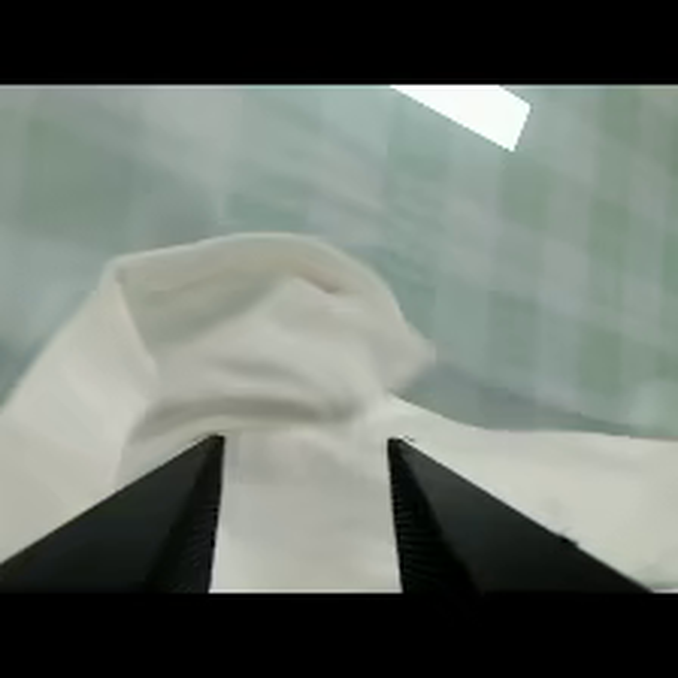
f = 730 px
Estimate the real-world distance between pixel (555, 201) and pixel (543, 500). 16.4 cm
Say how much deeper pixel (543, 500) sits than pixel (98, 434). 13.0 cm
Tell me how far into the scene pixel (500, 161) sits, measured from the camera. 37.8 cm
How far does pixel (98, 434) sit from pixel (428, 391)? 15.8 cm
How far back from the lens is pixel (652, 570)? 44.1 cm
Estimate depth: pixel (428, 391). 34.7 cm
